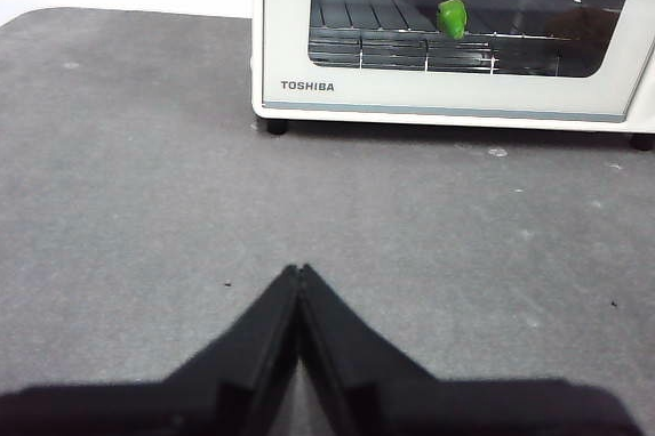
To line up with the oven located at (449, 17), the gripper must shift right.
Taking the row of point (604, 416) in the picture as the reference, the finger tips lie above it.
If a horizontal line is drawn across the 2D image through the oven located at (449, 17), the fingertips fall below it.
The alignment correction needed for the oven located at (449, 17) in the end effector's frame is 10.9 centimetres right and 4.8 centimetres up.
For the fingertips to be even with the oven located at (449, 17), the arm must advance 29.1 centimetres.
